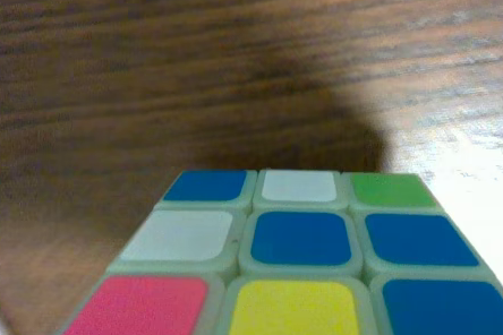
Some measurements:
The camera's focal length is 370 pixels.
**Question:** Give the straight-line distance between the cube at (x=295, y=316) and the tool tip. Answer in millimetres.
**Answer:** 48

